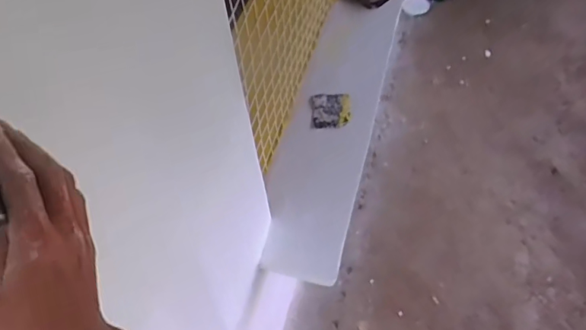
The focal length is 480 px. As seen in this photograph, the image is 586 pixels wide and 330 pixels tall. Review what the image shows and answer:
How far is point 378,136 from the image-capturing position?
2.212 meters

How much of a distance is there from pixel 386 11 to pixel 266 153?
2.292 ft

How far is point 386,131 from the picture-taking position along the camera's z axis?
7.260 ft

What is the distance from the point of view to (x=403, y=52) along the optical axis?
2425 millimetres

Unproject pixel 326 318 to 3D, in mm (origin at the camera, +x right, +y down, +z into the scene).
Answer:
(128, 594, 1856)

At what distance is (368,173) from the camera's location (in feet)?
7.191

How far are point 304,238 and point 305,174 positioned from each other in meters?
0.176

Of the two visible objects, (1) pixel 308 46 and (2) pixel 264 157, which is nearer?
(2) pixel 264 157

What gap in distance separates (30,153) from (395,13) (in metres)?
1.489

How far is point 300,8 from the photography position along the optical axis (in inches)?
50.22

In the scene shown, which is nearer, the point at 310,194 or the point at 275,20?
the point at 275,20

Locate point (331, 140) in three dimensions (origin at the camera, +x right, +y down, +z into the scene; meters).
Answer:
(0.108, -0.069, 1.345)

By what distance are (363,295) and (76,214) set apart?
5.609 ft

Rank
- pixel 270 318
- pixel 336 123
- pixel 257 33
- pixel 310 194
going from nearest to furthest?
1. pixel 257 33
2. pixel 310 194
3. pixel 336 123
4. pixel 270 318

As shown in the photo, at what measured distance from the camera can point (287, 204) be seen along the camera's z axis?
1.274 meters

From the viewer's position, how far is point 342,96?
144.0cm

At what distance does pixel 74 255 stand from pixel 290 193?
0.991 metres

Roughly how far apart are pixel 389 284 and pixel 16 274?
70.47 inches

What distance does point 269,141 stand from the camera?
4.289 ft

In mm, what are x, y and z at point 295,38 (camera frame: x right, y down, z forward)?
(7, -343, 1296)

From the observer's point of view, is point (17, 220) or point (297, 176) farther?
point (297, 176)

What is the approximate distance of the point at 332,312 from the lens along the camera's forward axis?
186.9cm

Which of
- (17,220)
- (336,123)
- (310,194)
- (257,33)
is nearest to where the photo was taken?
(17,220)
